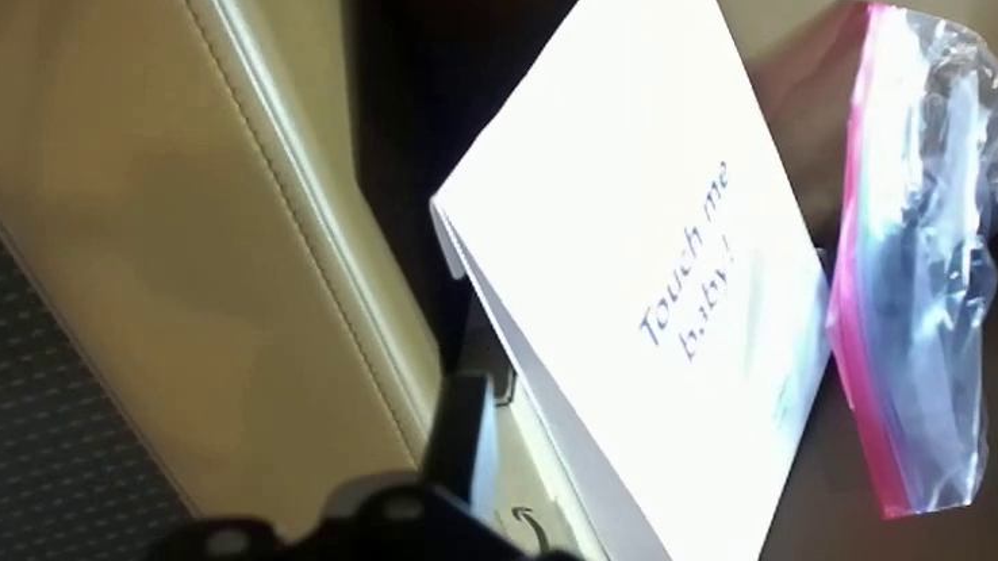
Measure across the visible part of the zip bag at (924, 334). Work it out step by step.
True size ≈ 25.7 cm
Edge pixels: (912, 516), (947, 21)
Apparent size = √((947 - 912)² + (516 - 21)²) = 496 px
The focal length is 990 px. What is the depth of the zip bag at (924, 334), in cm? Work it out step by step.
Depth = focal length · true size / apparent size = 990 · 25.7 / 496 = 51.3 cm
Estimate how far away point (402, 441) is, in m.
0.364
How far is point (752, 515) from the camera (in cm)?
53.8
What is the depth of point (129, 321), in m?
0.318
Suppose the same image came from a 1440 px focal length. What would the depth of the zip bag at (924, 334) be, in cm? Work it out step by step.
Depth = focal length · true size / apparent size = 1440 · 25.7 / 496 = 74.6 cm
